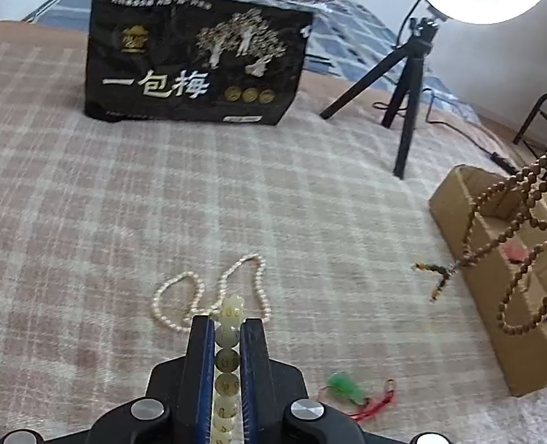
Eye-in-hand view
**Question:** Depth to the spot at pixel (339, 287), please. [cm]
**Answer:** 33.5 centimeters

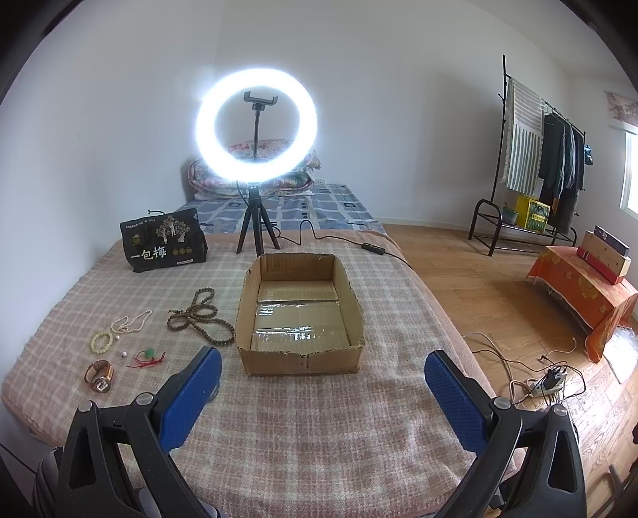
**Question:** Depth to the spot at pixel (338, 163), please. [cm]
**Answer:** 172.3 centimeters

